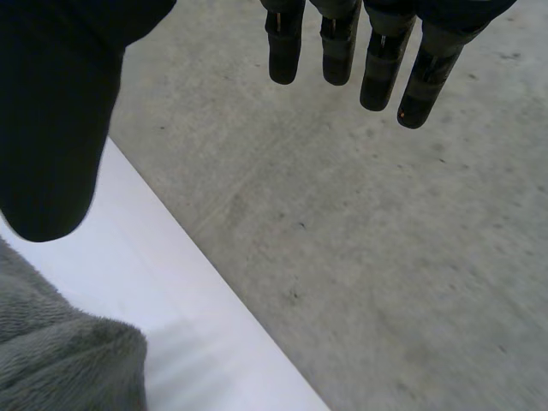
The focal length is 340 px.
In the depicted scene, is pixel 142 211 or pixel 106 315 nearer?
pixel 106 315

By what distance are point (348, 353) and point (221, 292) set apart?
221 millimetres

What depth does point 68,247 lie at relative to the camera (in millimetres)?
352

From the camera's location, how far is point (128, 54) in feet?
2.427

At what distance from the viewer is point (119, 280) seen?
37.4 cm

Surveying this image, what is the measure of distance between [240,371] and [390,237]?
11.42 inches

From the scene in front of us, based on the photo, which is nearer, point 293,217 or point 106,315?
point 106,315

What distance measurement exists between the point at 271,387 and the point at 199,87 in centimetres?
54.2

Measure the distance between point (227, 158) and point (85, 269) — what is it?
0.338m

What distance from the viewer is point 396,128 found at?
53.8 centimetres

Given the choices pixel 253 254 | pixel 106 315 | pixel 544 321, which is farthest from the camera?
pixel 253 254

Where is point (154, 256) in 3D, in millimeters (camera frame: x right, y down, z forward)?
(-165, 76, 476)

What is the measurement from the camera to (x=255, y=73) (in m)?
0.631

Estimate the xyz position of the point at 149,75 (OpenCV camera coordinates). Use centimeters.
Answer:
(-25.8, -26.9, 71.2)

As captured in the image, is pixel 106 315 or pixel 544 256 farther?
pixel 544 256

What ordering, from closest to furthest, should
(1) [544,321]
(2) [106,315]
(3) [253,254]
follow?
1. (2) [106,315]
2. (1) [544,321]
3. (3) [253,254]

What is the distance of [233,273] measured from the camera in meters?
0.596

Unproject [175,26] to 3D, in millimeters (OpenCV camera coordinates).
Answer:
(-200, -370, 705)

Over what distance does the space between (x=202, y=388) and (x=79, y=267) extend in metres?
0.176

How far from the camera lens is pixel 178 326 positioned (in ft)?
1.278

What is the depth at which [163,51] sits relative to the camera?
0.708m

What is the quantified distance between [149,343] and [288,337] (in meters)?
0.276

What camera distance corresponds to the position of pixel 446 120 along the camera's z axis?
0.516 metres
